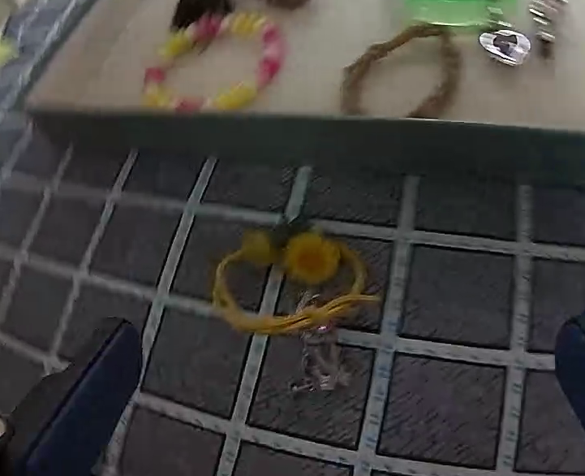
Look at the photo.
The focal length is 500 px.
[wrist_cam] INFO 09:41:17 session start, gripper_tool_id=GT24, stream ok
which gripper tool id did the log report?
The log reports gripper tool id GT24.

how far away is pixel (350, 163) from the camera in this shot
(in centimetres)
18.6

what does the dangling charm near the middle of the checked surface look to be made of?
Silvery metal

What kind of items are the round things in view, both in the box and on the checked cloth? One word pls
Bracelets

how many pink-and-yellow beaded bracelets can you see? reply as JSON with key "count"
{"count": 1}

